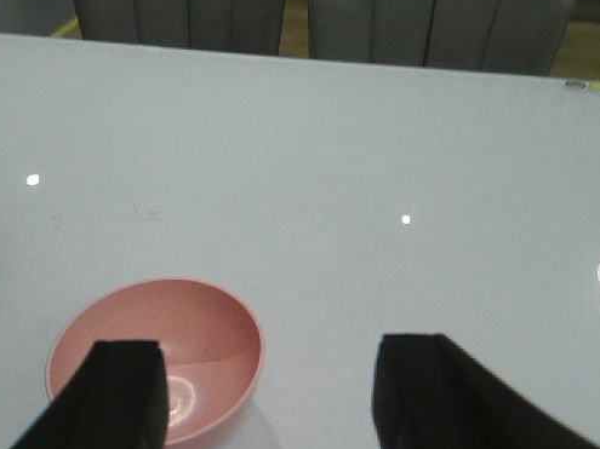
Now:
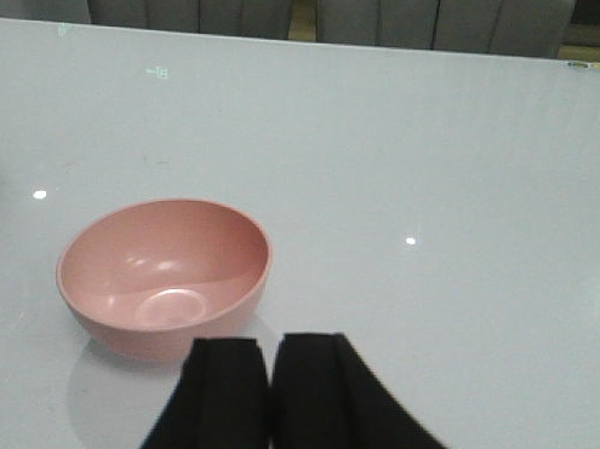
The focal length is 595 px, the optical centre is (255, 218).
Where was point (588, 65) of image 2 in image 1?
[586, 85]
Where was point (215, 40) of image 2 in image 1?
[205, 57]
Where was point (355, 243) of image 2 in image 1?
[349, 308]
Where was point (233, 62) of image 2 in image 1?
[224, 85]
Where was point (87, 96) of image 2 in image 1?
[76, 129]
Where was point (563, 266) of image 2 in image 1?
[557, 333]
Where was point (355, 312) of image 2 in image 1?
[349, 393]
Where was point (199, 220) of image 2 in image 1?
[190, 300]
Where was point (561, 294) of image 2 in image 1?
[555, 367]
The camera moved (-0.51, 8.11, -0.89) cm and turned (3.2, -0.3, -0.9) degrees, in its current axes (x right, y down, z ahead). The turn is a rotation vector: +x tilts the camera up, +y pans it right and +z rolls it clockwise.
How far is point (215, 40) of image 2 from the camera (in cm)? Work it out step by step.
In image 1: (205, 57)
Lens distortion: small
Without the rotation = (205, 57) rotated by (-3.2, 0.3, 0.9) degrees = (211, 92)
Shift in y = 92 - 40 = 52 px
Pixels from centre = 92 - 218 = -126 px
Depth = (focal length × move down - pixels from centre × move ahead) / shift = (595 × 8.11 - (-126) × (-0.89)) / 52 = (4825.45 - 112.14) / 52 = 4713.31 / 52 = 90.6 cm
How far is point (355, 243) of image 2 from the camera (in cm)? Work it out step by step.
In image 1: (349, 308)
Lens distortion: small
Without the rotation = (349, 308) rotated by (-3.2, 0.3, 0.9) degrees = (351, 344)
Shift in y = 344 - 243 = 101 px
Pixels from centre = 344 - 218 = 126 px
Depth = (focal length × move down - pixels from centre × move ahead) / shift = (595 × 8.11 - 126 × (-0.89)) / 101 = (4825.45 - (-112.14)) / 101 = 4937.59 / 101 = 48.9 cm
